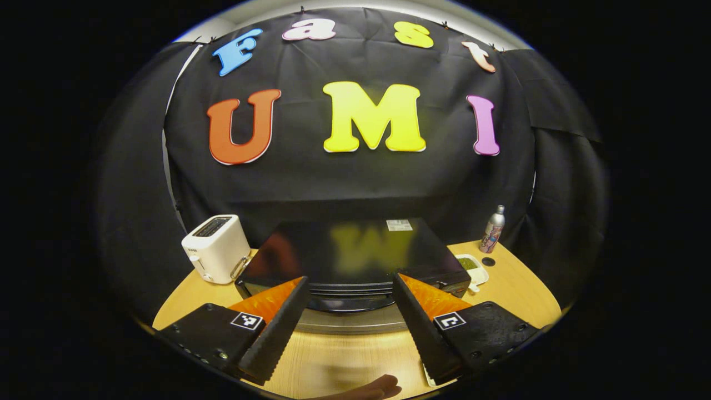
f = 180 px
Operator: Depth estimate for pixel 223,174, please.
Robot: around 0.532 m
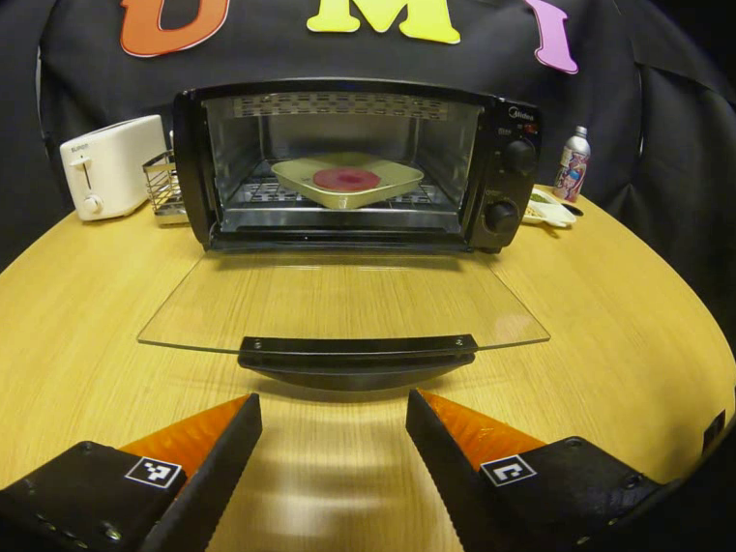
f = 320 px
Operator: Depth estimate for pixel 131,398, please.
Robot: around 0.165 m
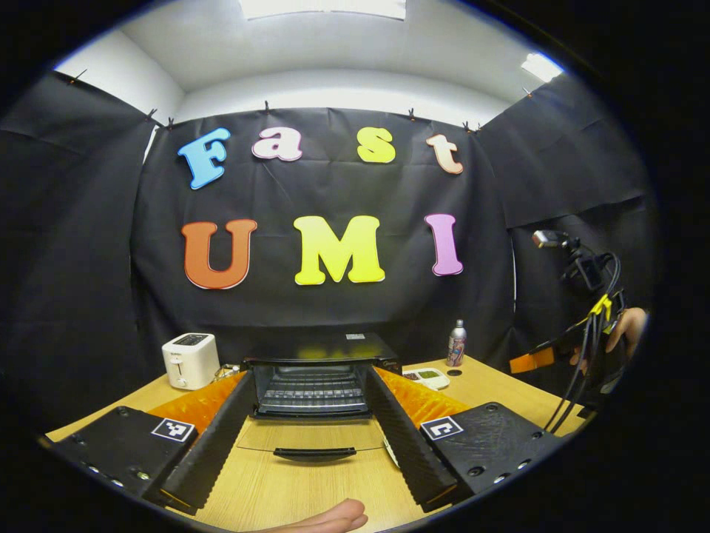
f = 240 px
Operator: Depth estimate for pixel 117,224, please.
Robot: around 0.579 m
